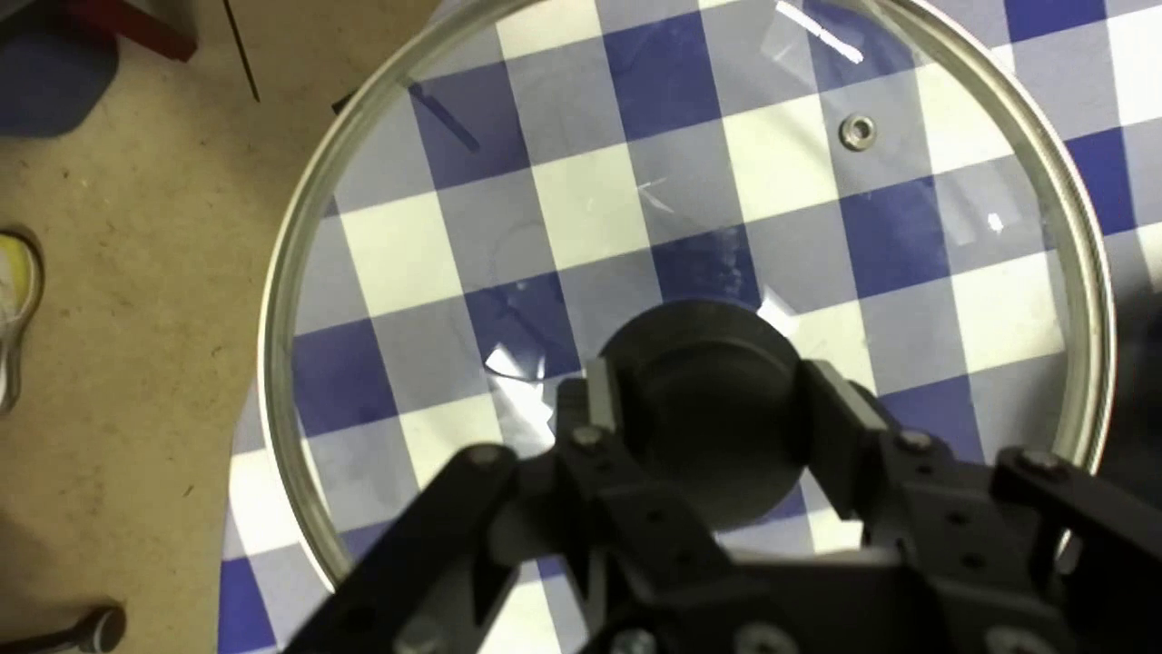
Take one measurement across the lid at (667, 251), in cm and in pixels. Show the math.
Real size ≈ 23.7 cm
Opposite edges: (264, 314), (1083, 188)
Apparent size = sqrt((1083 - 264)^2 + (314 - 188)^2) = 829 px
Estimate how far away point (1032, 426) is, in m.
0.294
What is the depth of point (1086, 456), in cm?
19.7
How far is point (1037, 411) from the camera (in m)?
0.293
